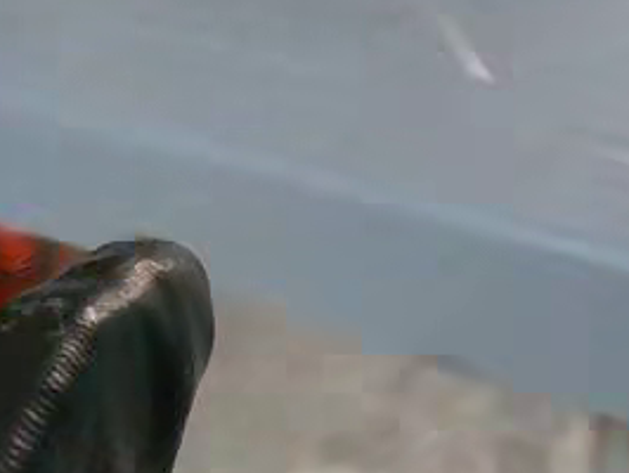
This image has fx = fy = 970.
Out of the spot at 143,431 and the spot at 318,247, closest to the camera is the spot at 143,431.
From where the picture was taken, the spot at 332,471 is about 40.6 inches away.
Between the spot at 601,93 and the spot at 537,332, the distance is 2.4 inches.
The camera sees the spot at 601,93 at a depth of 8.4 inches.
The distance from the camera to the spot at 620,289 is 6.8 inches.
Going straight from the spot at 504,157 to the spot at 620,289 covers 1.6 inches.
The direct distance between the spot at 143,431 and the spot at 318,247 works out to 4.8 inches.
